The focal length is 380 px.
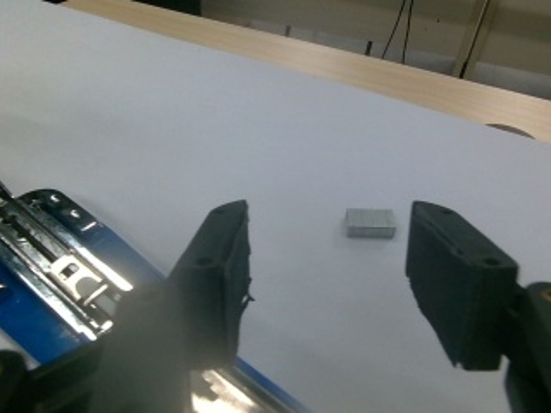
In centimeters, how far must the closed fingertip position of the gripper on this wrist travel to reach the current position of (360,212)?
8.3

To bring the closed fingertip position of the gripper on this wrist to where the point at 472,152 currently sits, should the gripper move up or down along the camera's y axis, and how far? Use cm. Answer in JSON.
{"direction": "up", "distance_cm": 4.1}

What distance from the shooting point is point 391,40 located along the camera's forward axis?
1285 mm

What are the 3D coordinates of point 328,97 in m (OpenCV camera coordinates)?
(0.040, -0.082, 0.280)

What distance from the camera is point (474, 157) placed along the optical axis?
228mm

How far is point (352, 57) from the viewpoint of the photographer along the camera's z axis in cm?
37.1

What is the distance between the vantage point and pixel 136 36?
36.2cm

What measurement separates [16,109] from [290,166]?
0.209m

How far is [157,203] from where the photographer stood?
210 mm

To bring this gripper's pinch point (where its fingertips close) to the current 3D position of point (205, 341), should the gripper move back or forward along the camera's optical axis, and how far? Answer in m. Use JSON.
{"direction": "back", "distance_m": 0.037}

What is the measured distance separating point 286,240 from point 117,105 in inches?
6.94

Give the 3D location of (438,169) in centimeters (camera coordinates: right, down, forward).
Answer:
(9.9, -2.2, 22.1)

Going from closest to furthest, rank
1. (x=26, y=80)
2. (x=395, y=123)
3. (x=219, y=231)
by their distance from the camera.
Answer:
(x=219, y=231) < (x=395, y=123) < (x=26, y=80)

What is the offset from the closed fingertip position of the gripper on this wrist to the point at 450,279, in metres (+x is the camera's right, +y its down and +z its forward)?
(0.020, 0.008, -0.038)

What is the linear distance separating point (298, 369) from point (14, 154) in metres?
0.221

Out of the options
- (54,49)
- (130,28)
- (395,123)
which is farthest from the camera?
(130,28)

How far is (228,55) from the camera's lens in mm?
330

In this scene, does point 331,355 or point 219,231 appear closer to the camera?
point 219,231

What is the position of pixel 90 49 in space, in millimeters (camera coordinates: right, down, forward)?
(-167, -143, 347)

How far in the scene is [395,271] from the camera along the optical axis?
17.4 centimetres

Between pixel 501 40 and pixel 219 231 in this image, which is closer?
pixel 219 231

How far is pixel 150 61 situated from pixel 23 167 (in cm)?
14.6

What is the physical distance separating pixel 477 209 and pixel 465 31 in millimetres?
1241

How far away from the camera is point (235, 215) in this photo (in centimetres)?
9.3

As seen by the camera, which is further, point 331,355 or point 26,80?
point 26,80

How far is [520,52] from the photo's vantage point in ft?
3.726

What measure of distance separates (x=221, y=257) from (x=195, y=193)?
0.145 metres
